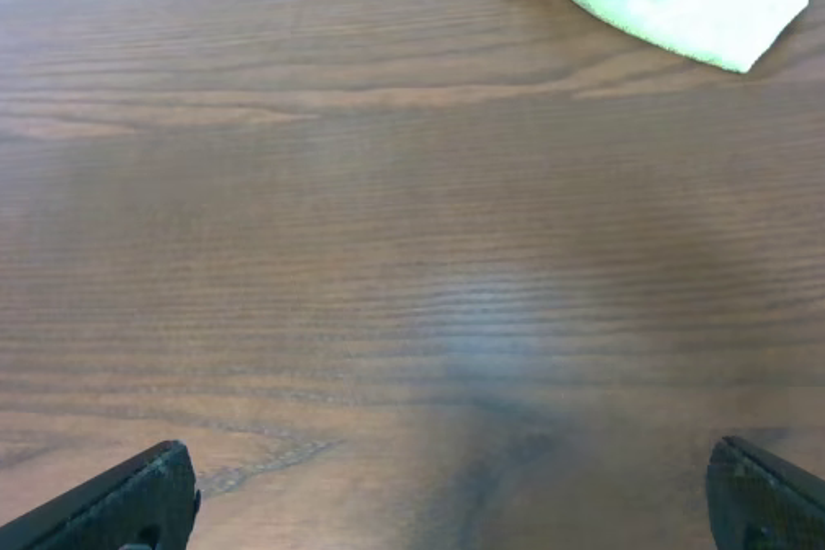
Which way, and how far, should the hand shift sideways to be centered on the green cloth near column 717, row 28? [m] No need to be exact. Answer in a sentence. The TCP must translate sideways to align with the green cloth near column 717, row 28, by 0.15 m right.
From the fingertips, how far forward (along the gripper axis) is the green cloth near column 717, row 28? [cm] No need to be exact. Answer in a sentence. The along-axis distance from the fingertips to the green cloth near column 717, row 28 works out to 25 cm.
